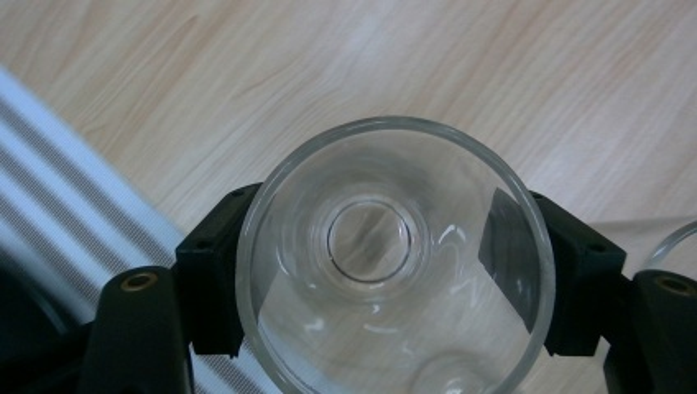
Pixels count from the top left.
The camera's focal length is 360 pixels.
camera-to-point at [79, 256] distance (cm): 22.0
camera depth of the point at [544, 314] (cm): 7.6
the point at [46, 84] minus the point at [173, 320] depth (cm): 17.5
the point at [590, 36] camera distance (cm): 21.3
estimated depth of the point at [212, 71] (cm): 22.7
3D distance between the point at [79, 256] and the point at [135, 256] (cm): 3.7
